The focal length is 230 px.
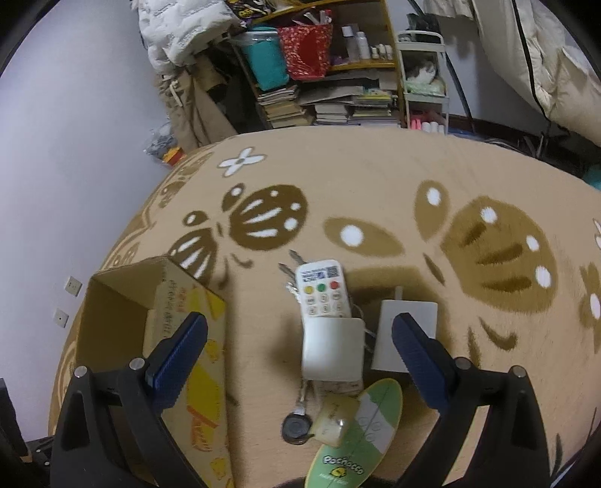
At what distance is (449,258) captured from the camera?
0.668 ft

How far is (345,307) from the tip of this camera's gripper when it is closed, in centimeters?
7.4

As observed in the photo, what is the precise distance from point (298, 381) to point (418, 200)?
9.52 inches

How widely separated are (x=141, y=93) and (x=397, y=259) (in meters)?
1.449

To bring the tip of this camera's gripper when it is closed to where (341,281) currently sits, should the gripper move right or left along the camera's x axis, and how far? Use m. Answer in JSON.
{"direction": "right", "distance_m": 0.036}

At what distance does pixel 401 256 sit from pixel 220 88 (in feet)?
3.955

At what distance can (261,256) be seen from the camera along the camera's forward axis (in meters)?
0.272

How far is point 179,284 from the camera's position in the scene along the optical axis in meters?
0.175

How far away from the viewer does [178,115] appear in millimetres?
892

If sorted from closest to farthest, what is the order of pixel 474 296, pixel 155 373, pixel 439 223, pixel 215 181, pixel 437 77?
pixel 155 373 < pixel 474 296 < pixel 439 223 < pixel 215 181 < pixel 437 77

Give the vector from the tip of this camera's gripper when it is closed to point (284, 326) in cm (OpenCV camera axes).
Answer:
(-1.6, 3.9, 9.1)

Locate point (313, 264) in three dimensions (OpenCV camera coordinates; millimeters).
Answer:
(12, 13, 210)

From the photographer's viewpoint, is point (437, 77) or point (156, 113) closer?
point (437, 77)

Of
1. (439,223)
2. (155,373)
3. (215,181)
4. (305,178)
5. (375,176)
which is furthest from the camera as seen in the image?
(215,181)

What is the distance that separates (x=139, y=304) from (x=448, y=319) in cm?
36.7

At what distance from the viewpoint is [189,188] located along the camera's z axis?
0.424 m

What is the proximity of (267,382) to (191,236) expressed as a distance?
0.235 meters

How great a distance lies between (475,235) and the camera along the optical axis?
202 millimetres

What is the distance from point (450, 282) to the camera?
0.192 metres

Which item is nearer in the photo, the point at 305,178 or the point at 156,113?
the point at 305,178

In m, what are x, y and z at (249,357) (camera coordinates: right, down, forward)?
(-0.051, 0.109, 0.214)

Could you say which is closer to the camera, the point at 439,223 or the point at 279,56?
the point at 439,223

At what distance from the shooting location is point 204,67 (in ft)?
2.548

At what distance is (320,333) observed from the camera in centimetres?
16.4

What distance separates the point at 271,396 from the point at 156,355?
0.157m

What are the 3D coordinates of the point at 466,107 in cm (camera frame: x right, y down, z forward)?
(87.2, -74.0, 79.9)

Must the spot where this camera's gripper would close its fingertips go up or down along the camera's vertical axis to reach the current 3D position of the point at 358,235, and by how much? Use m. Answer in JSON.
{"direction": "up", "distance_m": 0.052}
